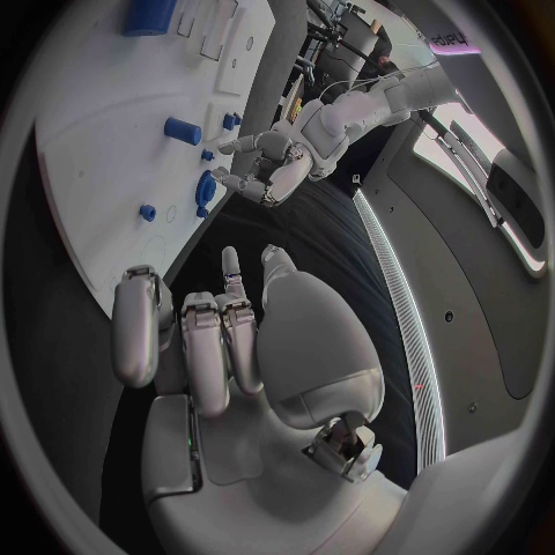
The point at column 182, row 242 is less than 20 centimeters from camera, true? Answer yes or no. no
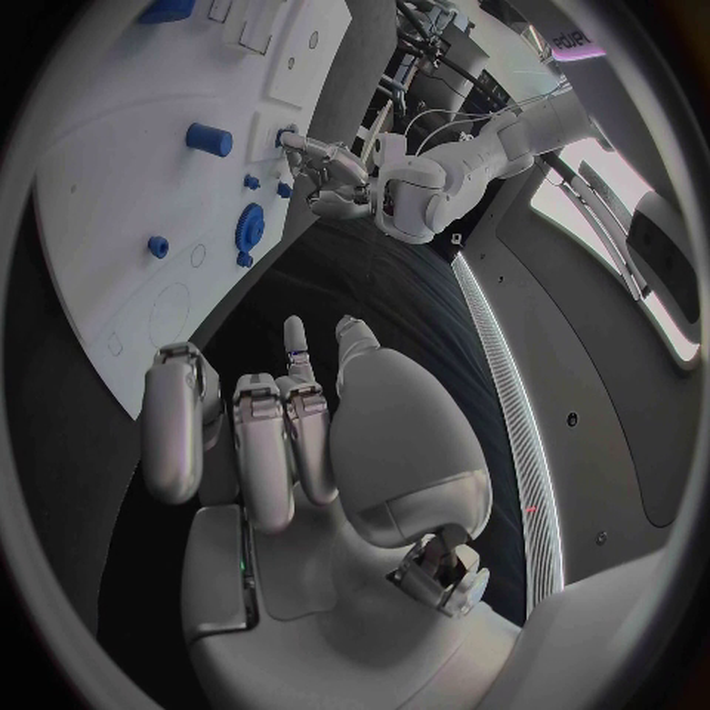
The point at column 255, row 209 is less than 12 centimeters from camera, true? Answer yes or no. no
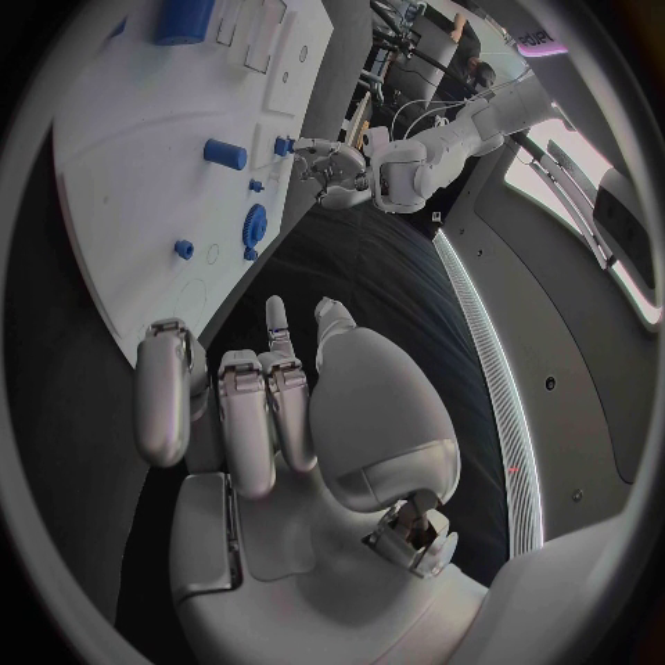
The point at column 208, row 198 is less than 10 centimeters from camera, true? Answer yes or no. no
